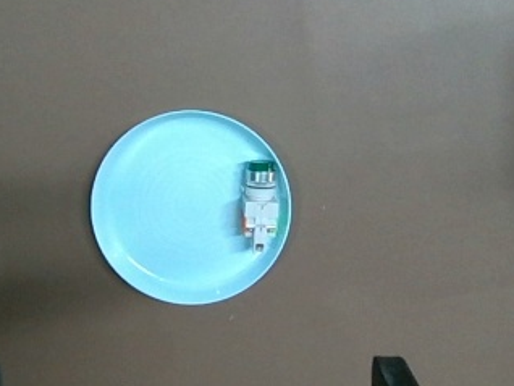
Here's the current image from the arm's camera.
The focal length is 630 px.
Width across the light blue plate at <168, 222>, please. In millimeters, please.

approximately 187 mm

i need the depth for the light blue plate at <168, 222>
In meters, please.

approximately 0.59 m

